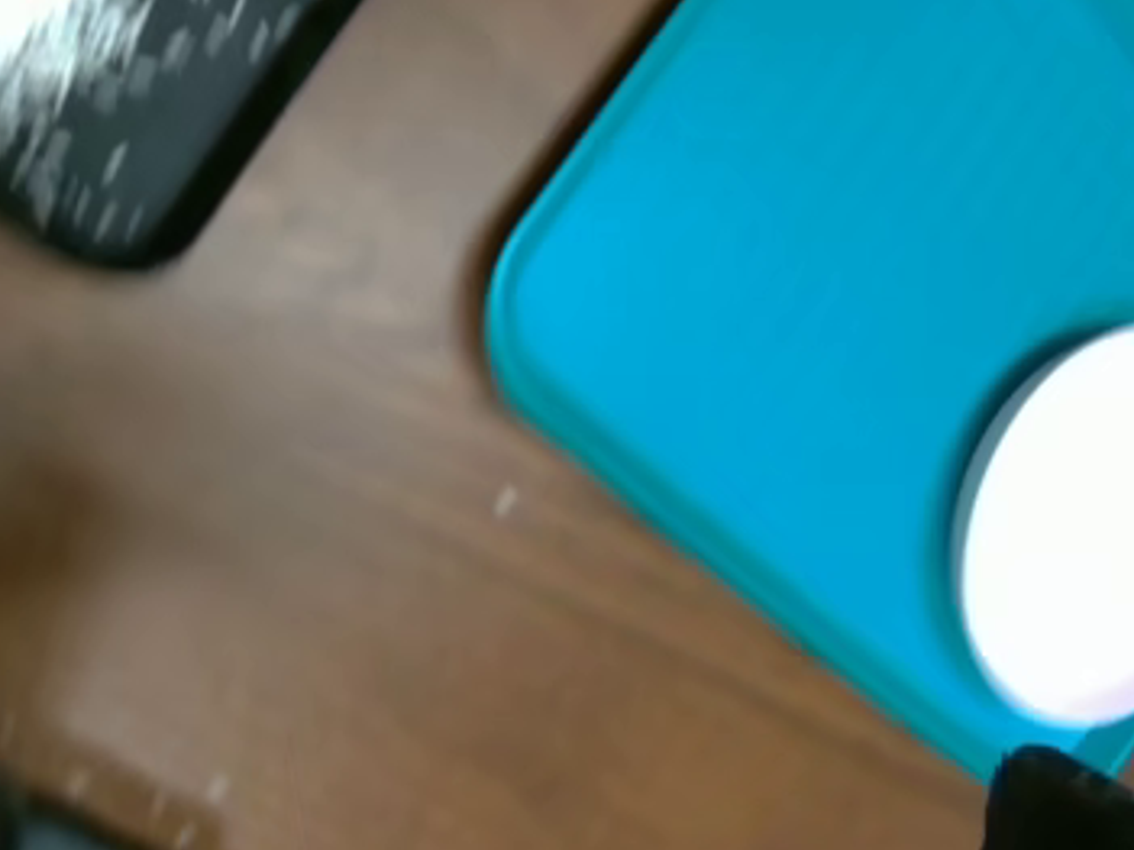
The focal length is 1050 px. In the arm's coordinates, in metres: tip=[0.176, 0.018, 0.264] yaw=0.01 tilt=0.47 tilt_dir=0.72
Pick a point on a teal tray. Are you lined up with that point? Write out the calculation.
Teal tray: at (919, 172)
Where the gripper would land: (200, 390)
Error right in the image ≈ 0.286 m
Error up in the image ≈ 0.080 m
Image right, in the arm's axes = (cos(yaw), sin(yaw)) = (cos(0.01), sin(0.01)) = (1.000, 0.010)
Image up, in the arm's axes = (-sin(yaw), cos(yaw)) = (-0.010, 1.000)
Move = error right × image right + error up × image up = 0.286 × (1.000, 0.010) + 0.080 × (-0.010, 1.000) = (0.285, 0.083) m
Goal = tip + move = (0.176, 0.018) + (0.285, 0.083) = (0.461, 0.101) m
Distance to move = √(0.285² + 0.083²) = 0.297 m
Lined up (within 0.02 m)? 0.297 ≥ 0.02, so no
